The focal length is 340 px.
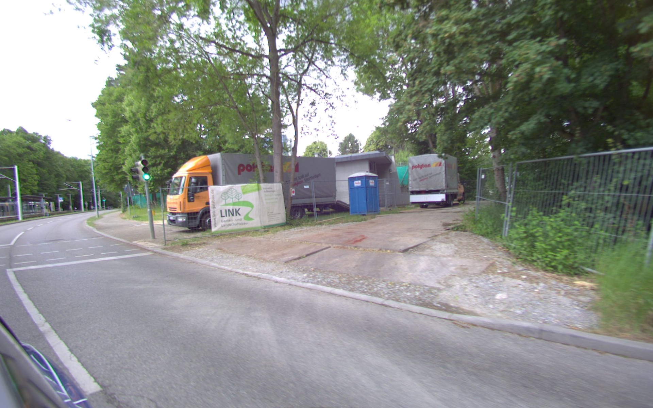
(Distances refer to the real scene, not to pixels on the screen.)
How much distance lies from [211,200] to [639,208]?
1414 centimetres

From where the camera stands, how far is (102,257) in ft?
32.2

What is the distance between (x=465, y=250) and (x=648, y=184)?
3159 millimetres

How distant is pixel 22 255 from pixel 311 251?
9.63 m

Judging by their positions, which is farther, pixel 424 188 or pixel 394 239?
pixel 424 188

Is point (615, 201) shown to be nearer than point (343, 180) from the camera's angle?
Yes

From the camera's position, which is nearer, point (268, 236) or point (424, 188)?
point (268, 236)

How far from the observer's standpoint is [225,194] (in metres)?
12.7

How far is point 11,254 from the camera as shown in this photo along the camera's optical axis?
11278 millimetres

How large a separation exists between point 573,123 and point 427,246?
3713mm

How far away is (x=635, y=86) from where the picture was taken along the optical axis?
216 inches

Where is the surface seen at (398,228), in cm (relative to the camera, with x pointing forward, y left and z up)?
(1067, -242, -80)

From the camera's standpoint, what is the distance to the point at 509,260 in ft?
20.4

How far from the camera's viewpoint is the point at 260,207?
43.1 ft

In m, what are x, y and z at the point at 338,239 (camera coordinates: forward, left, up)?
(9.26, -0.48, -0.98)

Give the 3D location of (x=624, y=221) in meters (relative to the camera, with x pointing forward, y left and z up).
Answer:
(5.77, -5.15, -0.30)

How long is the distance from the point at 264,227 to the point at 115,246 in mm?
5351

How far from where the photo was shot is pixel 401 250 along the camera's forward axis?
24.7 ft

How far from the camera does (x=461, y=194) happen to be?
2334 centimetres

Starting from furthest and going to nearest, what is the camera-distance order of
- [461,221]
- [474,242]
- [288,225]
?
1. [288,225]
2. [461,221]
3. [474,242]

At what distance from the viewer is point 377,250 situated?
309 inches

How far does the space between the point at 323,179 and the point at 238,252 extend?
10.8 meters

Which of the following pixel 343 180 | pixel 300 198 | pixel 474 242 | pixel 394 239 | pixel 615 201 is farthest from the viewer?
pixel 343 180
